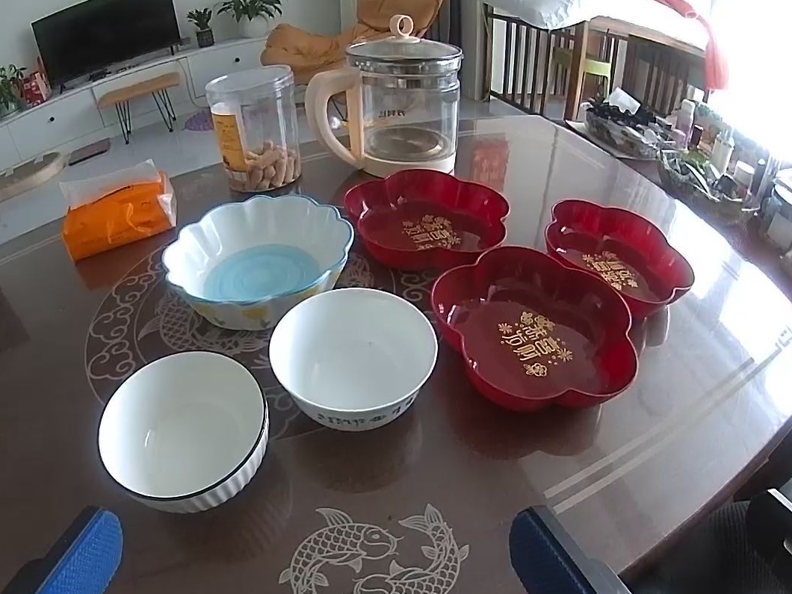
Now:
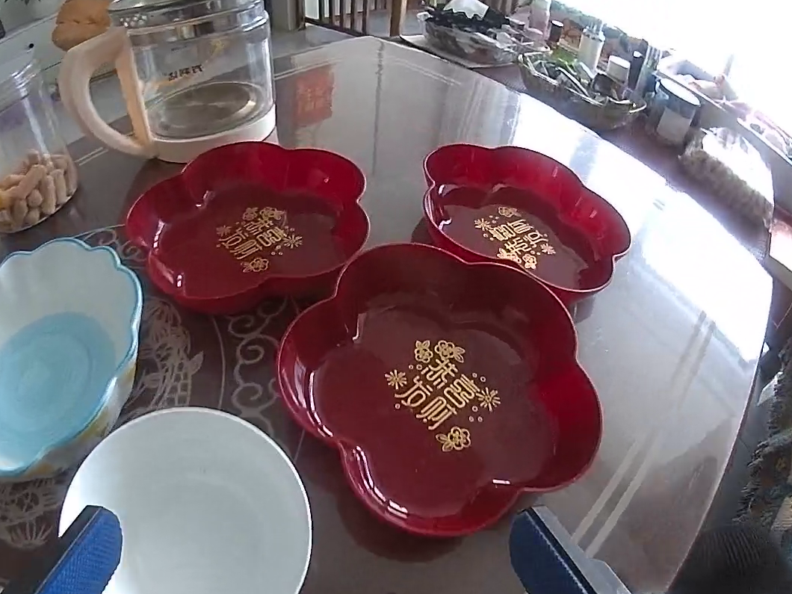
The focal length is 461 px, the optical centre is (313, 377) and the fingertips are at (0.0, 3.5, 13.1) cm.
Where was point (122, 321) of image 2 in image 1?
[334, 251]
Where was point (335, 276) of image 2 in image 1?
[476, 256]
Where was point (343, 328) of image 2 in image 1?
[476, 291]
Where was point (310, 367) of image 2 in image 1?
[451, 306]
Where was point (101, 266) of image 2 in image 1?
[325, 217]
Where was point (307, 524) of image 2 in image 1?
[435, 357]
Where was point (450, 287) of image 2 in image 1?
[552, 283]
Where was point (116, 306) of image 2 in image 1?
[330, 244]
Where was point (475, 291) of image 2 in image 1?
[567, 287]
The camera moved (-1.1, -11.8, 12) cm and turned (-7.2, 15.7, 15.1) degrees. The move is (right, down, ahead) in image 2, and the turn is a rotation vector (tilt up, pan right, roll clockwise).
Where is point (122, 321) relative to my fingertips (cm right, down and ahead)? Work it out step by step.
Same point in image 1: (334, 251)
Lens distortion: small
Corrected for the turn = (334, 251) rotated by (7.2, -15.7, -15.1) degrees = (160, 197)
Disparity in y = 197 - 321 = -124 px
Pixels from centre = 197 - 377 = -180 px
Depth = (focal length * move down - pixels from centre * move ahead) / disparity = (461 * (-11.8) - (-180) * 12) / (-124) = (-5439.8 - (-2160)) / (-124) = -3279.8 / (-124) = 26.5 cm
Right of the camera ≈ -11.7 cm
Down from the camera ≈ -3.4 cm
Offset = (right, down, depth) - fingertips = (-11.7, -3.4, 26.5) - (0.0, 3.5, 13.1) = (-11.7, -6.9, 13.4) cm
Is that point where the fingertips would close? no
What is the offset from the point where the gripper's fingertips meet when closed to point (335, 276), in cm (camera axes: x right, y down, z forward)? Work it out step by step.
Same point in image 1: (476, 256)
Lens distortion: too large to triangulate
Depth ≈ 28.5 cm
Right of the camera = (x - centre x) * depth / focal length = (335 - 313) * 28.5 / 461 = 1.4 cm
Down from the camera = (y - centre y) * depth / focal length = (276 - 377) * 28.5 / 461 = -6.2 cm
Offset = (right, down, depth) - fingertips = (1.4, -6.2, 28.5) - (0.0, 3.5, 13.1) = (1.4, -9.7, 15.4) cm
Is that point where the fingertips would close? no
